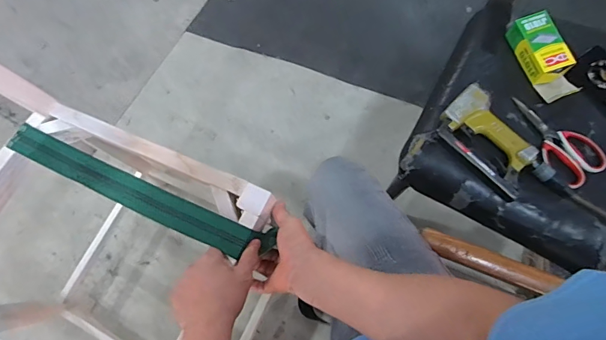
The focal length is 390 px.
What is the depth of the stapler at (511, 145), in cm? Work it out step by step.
Edge pixels: (460, 93), (538, 164)
Physical size ≈ 19.0 cm
Size in the image = √((538 − 460)² + (164 − 93)²) = 105 px
Distance from the camera = focal length × physical size / size in the image = 390 × 19.0 / 105 = 70.6 cm
